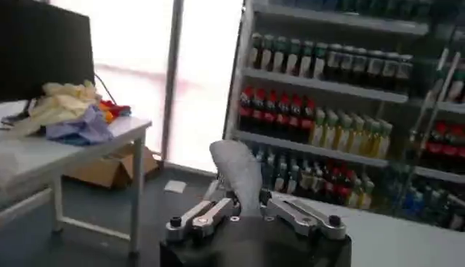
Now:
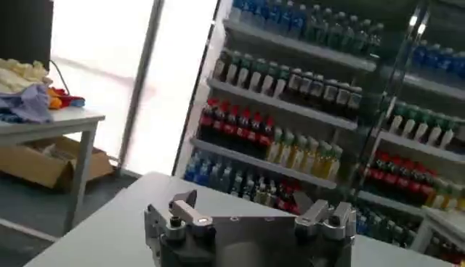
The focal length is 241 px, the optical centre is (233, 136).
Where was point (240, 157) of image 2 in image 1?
[282, 143]
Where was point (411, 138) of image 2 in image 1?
out of view
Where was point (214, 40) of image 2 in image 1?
[245, 28]
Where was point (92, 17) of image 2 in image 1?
[117, 18]
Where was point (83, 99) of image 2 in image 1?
[129, 107]
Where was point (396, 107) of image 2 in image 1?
[456, 72]
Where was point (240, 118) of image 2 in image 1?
[279, 105]
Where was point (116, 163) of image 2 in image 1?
[159, 157]
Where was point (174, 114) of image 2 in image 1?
[208, 105]
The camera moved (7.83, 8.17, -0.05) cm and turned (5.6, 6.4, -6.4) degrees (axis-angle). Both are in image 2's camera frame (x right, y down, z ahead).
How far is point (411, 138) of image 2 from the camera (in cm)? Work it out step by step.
Match in image 1: out of view, so can't triangulate
Estimated depth ~ 138.7 cm
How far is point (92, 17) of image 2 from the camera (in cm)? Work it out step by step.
Match in image 1: (117, 18)
Lens distortion: small
With the camera's turn undone = (117, 18) rotated by (-5.6, -6.4, 6.4) degrees = (101, 26)
Parallax in x = 101 - 92 = 9 px, too small to triangulate
Estimated depth ~ 202.4 cm
